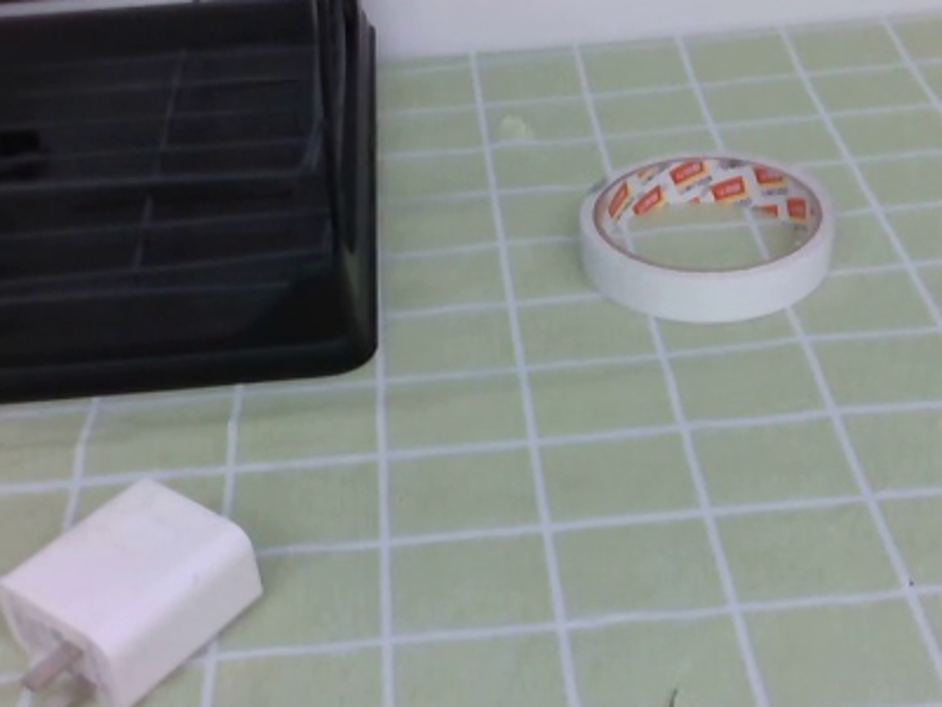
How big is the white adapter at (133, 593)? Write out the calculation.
Physical size ≈ 6.3 cm
Edges: (34, 666), (231, 522)
Size in pixels = √((231 − 34)² + (666 − 522)²) = 244 px
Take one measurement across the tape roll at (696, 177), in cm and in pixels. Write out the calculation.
Physical size ≈ 8.9 cm
Edges: (581, 237), (832, 237)
Size in pixels = 832 − 581 = 251 px
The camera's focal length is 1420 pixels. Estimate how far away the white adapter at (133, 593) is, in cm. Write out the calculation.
Distance = focal length × physical size / size in pixels = 1420 × 6.3 / 244 = 36.7 cm
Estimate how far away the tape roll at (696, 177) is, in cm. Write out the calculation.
Distance = focal length × physical size / size in pixels = 1420 × 8.9 / 251 = 50.4 cm
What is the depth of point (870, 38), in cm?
66.4
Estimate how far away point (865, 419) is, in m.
0.46
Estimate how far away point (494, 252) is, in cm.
54.0
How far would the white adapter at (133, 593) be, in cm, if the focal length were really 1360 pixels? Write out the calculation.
Distance = focal length × physical size / size in pixels = 1360 × 6.3 / 244 = 35.1 cm
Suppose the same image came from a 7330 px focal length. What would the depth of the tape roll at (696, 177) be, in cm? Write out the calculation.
Distance = focal length × physical size / size in pixels = 7330 × 8.9 / 251 = 259.9 cm
